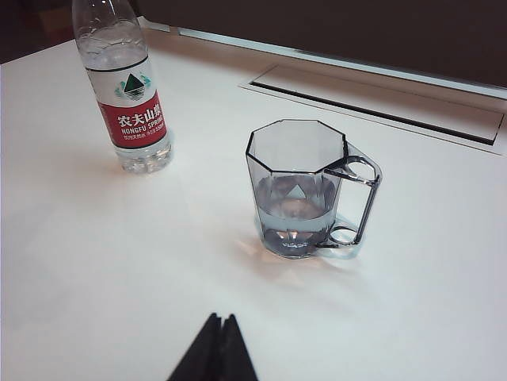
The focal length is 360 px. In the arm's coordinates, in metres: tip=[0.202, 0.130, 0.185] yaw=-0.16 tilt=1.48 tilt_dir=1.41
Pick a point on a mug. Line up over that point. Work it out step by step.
Mug: pixel (305, 186)
Spot straight below the gripper: below the image
Offset right in the image ≈ 0.040 m
Offset up in the image ≈ 0.159 m
Image right, in the arm's axes = (cos(yaw), sin(yaw)) = (cos(-0.16), sin(-0.16)) = (0.987, -0.159)
Image up, in the arm's axes = (-sin(yaw), cos(yaw)) = (0.159, 0.987)
Move = offset right × image right + offset up × image up = 0.040 × (0.987, -0.159) + 0.159 × (0.159, 0.987) = (0.065, 0.151) m
Goal = tip + move = (0.202, 0.130) + (0.065, 0.151) = (0.267, 0.281) m
Distance to move = √(0.065² + 0.151²) = 0.164 m
Already lined up (within 0.02 m)? 0.164 ≥ 0.02, so no
